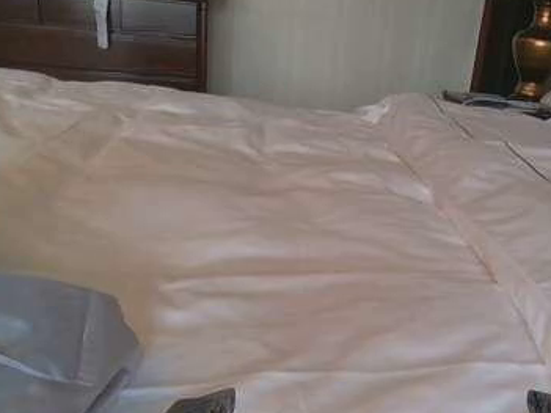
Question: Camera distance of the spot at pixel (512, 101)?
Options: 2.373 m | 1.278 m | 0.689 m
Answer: 2.373 m

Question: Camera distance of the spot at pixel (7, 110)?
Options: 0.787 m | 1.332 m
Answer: 1.332 m

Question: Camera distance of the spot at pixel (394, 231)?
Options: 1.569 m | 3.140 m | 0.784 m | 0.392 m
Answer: 0.784 m

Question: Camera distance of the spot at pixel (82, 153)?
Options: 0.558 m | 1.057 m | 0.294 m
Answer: 1.057 m

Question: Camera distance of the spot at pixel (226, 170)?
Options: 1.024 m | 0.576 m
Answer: 1.024 m

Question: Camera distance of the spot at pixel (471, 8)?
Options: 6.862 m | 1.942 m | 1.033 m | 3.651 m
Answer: 3.651 m

